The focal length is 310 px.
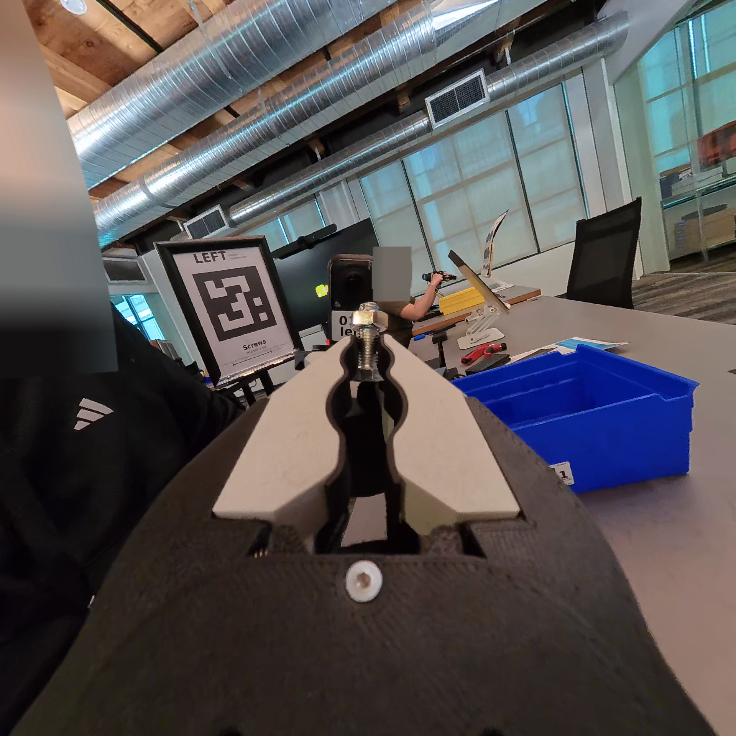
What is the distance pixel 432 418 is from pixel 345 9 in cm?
316.6

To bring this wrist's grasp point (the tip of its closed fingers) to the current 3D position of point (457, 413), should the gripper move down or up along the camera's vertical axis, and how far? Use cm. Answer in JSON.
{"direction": "down", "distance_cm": 2.8}

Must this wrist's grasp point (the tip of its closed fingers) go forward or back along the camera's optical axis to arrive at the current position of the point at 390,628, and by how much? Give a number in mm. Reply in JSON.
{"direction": "back", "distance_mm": 108}

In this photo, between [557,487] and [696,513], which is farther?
[696,513]

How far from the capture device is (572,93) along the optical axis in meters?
4.09

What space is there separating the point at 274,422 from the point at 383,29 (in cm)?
371.7

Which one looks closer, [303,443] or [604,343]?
[303,443]

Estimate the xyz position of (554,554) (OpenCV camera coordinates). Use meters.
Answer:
(0.034, 0.034, 0.057)

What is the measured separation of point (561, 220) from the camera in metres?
4.58

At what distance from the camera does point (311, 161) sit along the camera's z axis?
14.611ft

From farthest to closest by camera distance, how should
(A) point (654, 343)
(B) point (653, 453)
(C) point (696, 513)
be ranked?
(A) point (654, 343)
(B) point (653, 453)
(C) point (696, 513)

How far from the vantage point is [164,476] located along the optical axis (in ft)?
1.02

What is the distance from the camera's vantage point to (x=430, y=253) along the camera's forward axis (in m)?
5.00

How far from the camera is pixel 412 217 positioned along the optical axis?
4.90 metres

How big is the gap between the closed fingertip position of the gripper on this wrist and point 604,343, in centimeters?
82.6

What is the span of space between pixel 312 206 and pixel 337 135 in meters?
1.04

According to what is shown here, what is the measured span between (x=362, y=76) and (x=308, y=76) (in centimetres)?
48.0

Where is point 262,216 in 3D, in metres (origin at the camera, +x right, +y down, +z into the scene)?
(-1.685, -2.420, 4.928)

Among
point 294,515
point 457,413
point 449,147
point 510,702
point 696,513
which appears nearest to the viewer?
point 510,702

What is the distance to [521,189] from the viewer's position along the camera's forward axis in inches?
179.20

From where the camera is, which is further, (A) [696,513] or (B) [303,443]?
(A) [696,513]

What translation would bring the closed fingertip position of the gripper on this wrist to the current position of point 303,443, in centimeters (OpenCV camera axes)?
(-1.7, 3.4, -7.4)

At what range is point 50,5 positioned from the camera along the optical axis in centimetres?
200.4

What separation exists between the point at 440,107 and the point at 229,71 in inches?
99.04

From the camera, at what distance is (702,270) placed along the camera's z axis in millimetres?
3550

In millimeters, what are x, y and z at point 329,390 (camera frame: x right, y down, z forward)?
(-12, 7, 97)

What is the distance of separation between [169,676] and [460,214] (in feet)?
18.11
